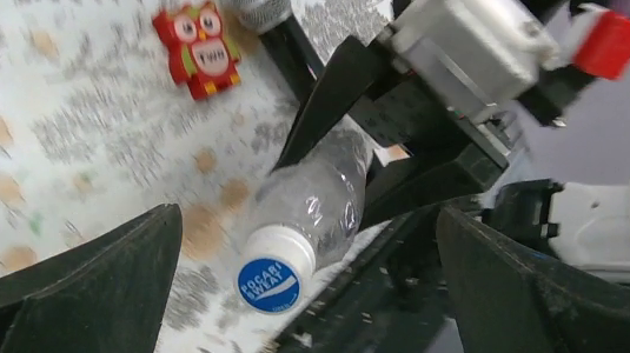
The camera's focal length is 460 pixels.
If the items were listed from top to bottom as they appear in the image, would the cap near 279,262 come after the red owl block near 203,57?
yes
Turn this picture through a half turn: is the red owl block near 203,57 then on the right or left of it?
right
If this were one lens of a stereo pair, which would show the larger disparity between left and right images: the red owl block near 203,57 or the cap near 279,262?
the cap
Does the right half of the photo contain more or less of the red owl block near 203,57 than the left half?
less
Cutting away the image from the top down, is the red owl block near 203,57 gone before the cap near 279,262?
yes
